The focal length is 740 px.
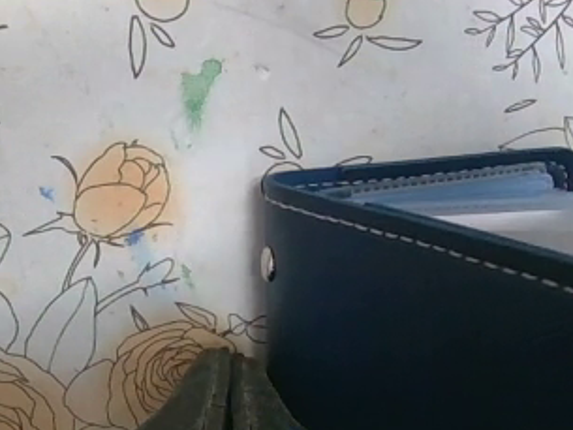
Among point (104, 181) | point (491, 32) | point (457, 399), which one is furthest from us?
point (491, 32)

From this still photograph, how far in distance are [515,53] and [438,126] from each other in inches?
0.89

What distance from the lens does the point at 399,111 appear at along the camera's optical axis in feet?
0.498

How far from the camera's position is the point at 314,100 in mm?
144

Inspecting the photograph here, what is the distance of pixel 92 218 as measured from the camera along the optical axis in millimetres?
132

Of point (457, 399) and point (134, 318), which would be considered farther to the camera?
point (134, 318)

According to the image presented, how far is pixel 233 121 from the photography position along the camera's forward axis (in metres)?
0.139

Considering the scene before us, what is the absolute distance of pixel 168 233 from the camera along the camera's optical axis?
0.139 metres

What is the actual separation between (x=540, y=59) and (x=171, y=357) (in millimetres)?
99

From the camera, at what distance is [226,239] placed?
143 millimetres

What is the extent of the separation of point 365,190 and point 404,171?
0.035 ft

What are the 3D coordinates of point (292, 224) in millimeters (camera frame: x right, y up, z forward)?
(1, -2, 132)

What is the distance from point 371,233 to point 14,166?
2.44 inches

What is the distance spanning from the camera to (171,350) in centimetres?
14.4

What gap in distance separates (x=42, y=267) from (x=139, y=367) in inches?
1.10

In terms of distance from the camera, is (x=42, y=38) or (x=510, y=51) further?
(x=510, y=51)

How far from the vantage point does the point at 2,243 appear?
127mm

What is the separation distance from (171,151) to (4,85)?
1.22 inches

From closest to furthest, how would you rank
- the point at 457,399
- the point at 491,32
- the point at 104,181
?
1. the point at 457,399
2. the point at 104,181
3. the point at 491,32

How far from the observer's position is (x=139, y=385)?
0.143 m

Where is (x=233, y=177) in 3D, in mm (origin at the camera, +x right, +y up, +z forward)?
(-10, 7, 141)

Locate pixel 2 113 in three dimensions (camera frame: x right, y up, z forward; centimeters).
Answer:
(-4.8, 1.7, 12.3)

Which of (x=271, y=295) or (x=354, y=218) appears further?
(x=271, y=295)
